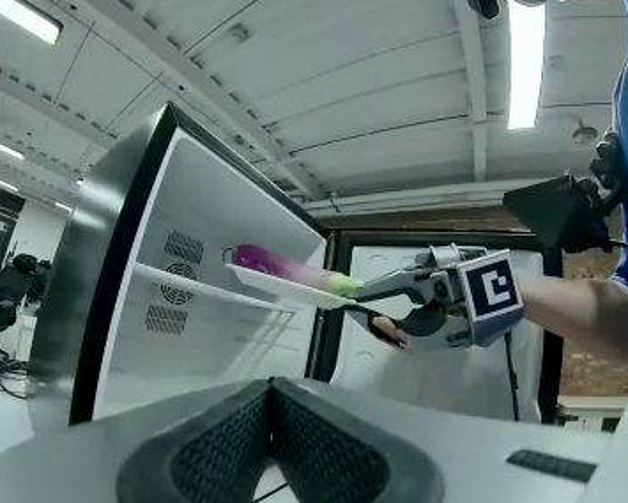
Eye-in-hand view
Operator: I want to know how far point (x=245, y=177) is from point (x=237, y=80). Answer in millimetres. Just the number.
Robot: 2186
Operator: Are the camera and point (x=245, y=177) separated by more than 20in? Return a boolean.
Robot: false
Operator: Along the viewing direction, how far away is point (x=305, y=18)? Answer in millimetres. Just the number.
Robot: 1437
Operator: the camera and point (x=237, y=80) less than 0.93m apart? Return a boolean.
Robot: false
